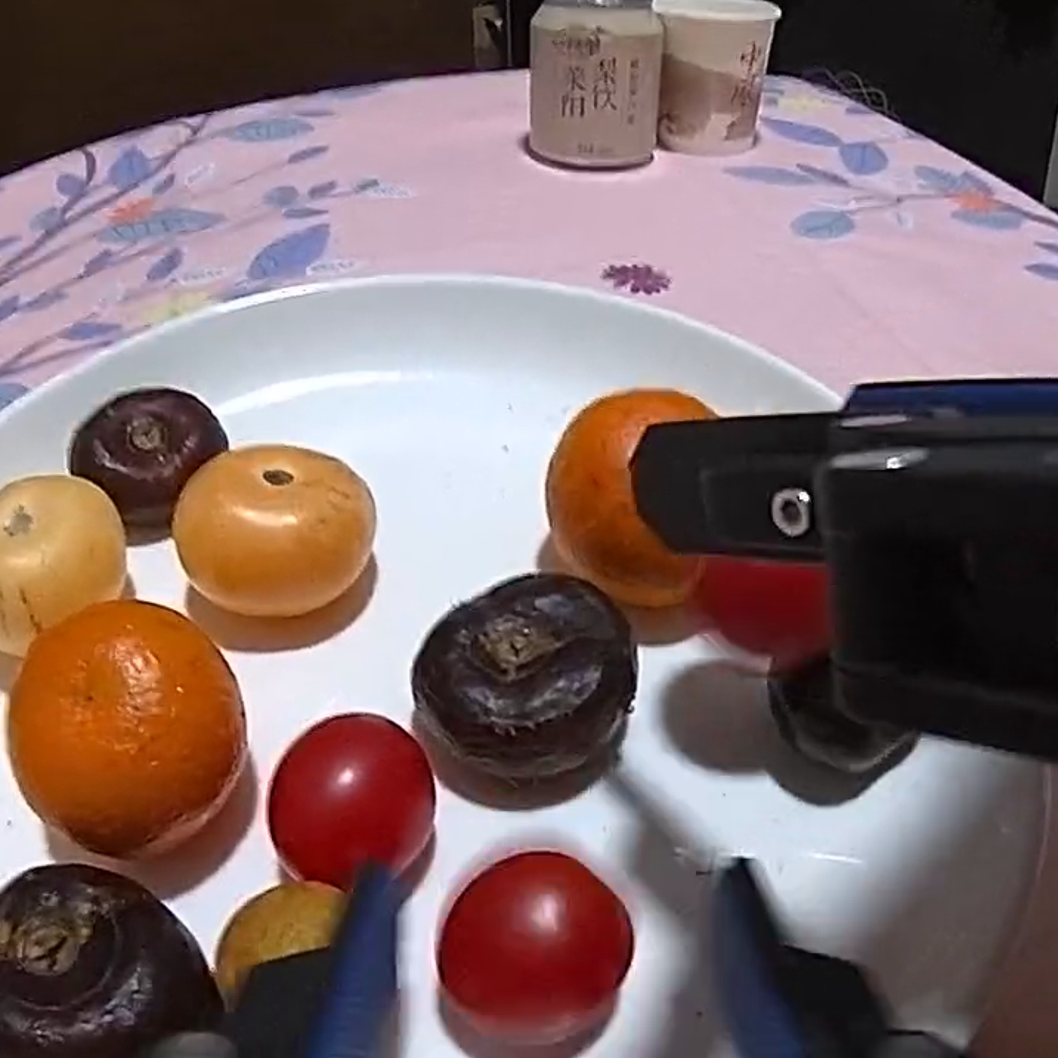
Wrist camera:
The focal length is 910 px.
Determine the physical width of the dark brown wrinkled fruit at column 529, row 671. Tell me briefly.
1.6 inches or so.

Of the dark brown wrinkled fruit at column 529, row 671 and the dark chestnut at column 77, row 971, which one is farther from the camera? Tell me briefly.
The dark brown wrinkled fruit sits farther back.

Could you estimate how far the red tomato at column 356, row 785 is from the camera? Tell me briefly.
Depth: 5.6 inches.

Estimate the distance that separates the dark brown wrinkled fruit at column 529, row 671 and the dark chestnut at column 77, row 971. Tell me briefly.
Close to 3.6 inches.

